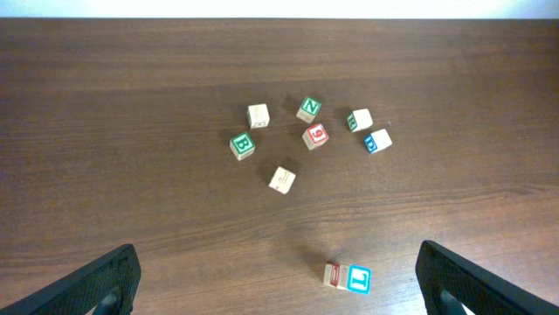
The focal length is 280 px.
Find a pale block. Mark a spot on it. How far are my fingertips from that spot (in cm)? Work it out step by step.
Where the fingertips would meet: at (277, 258), depth ≈ 9.5 cm
Pale block: at (258, 116), depth ≈ 47.0 cm
Ahead = object depth - fingertip depth = 47.0 - 9.5 = 37.5 cm
Right of the fingertips ≈ -3.4 cm
Down from the fingertips ≈ -10.2 cm
Distance = √(ahead² + right² + down²) = √(37.5² + (-3.4)² + (-10.2)²) = 39.0 cm
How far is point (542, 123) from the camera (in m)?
0.625
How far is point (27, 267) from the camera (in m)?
0.377
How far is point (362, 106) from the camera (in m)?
0.551
